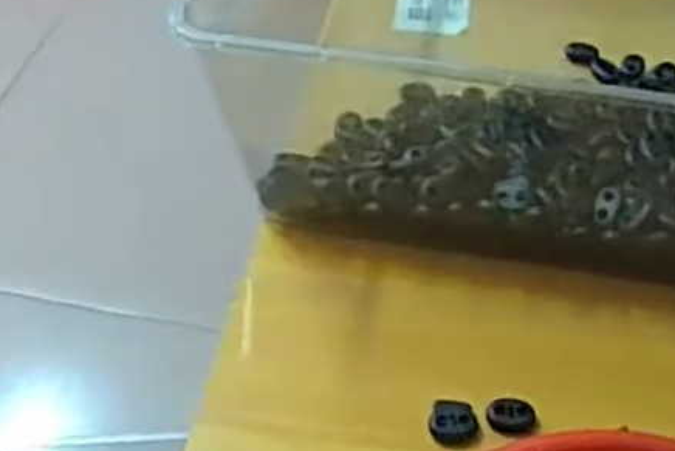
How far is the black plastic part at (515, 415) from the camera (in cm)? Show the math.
Opposite edges: (485, 418), (538, 418)
Actual size ≈ 2.4 cm
Apparent size = 538 - 485 = 53 px
Focal length ≈ 980 px
Depth = focal length · actual size / apparent size = 980 · 2.4 / 53 = 44.4 cm
